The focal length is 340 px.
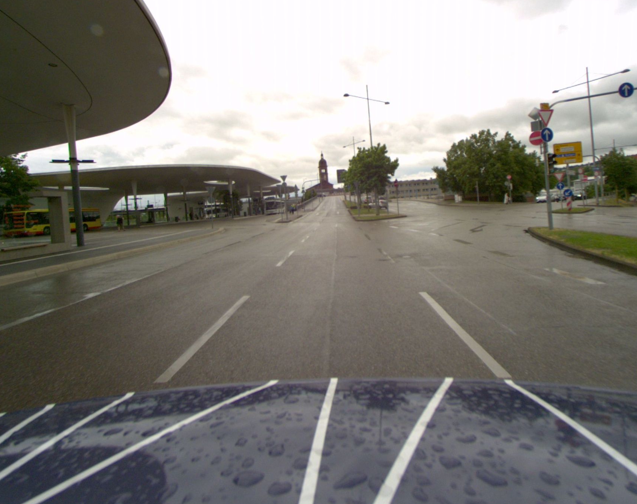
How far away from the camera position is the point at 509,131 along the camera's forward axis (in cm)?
5836

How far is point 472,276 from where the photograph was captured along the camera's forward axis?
7.45m

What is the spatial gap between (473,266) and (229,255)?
8386mm

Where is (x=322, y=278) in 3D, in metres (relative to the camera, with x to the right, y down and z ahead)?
(0.09, 0.58, 7.99)

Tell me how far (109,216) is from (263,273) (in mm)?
78293

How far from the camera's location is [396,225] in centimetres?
2281

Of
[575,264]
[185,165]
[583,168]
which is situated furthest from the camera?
[185,165]

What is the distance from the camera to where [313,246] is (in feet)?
45.6

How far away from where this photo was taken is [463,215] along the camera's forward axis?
27.9 metres

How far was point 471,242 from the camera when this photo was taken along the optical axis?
13051 mm

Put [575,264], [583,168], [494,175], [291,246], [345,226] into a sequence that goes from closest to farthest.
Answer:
[575,264], [291,246], [345,226], [583,168], [494,175]

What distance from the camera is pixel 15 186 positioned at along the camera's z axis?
39215mm

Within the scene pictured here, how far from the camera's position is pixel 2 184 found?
123ft

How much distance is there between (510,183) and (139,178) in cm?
5535

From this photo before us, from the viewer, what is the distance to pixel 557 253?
9.72 m

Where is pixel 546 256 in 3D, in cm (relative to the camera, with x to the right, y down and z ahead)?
(641, 12, 933)

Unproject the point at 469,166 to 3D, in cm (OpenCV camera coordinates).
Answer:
(2384, -1335, 5106)

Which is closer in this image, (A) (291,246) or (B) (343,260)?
(B) (343,260)

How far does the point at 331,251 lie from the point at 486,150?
163 ft

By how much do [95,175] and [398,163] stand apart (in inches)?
1502

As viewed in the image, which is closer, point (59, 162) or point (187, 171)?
point (59, 162)

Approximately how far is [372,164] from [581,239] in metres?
21.5

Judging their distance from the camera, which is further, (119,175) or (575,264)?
(119,175)
